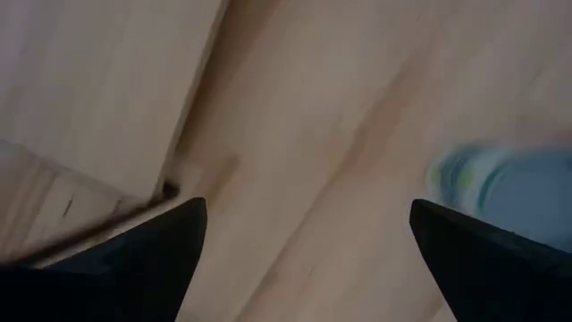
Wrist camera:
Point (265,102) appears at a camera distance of 24 cm.
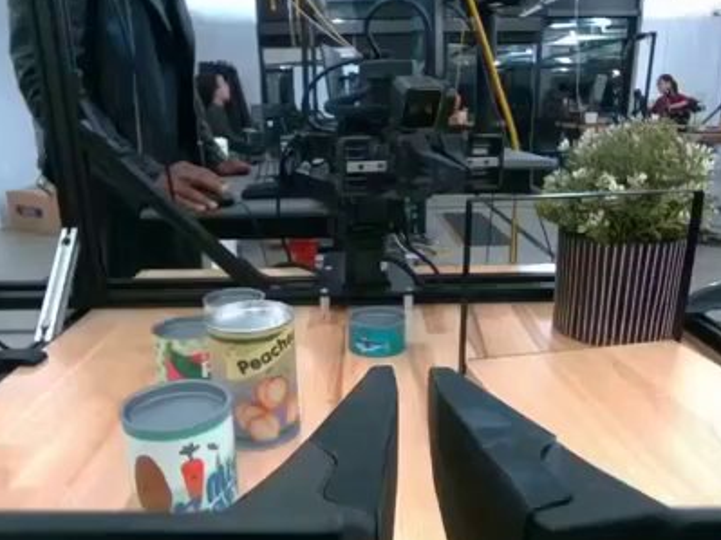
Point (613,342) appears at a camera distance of 61 cm.
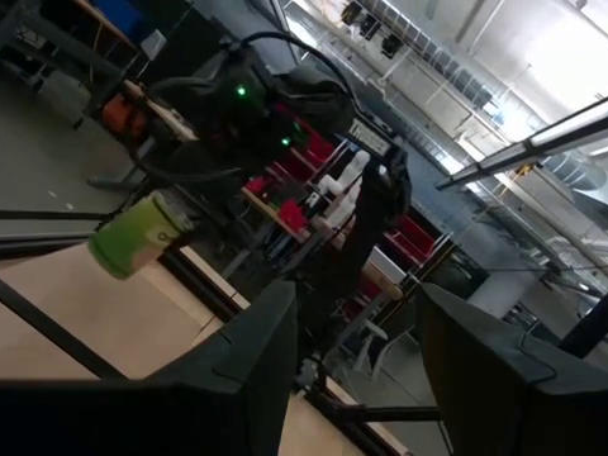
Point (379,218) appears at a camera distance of 67 cm.
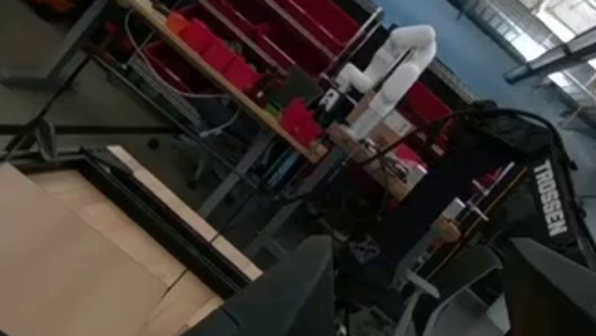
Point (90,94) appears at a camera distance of 351 cm.
